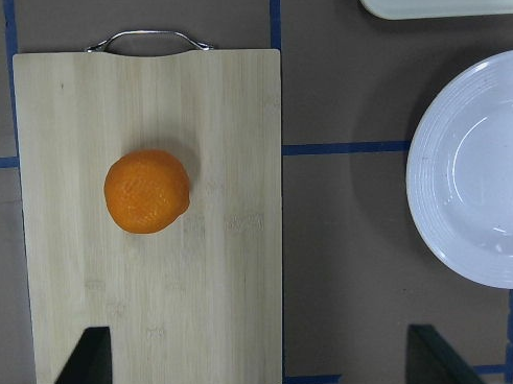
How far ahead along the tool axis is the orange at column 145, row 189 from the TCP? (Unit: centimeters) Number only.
23.1
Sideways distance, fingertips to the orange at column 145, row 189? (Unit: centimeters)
left: 7.0
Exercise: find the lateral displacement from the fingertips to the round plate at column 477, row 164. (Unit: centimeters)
right: 24.0
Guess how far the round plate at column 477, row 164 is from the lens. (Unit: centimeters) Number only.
46.7
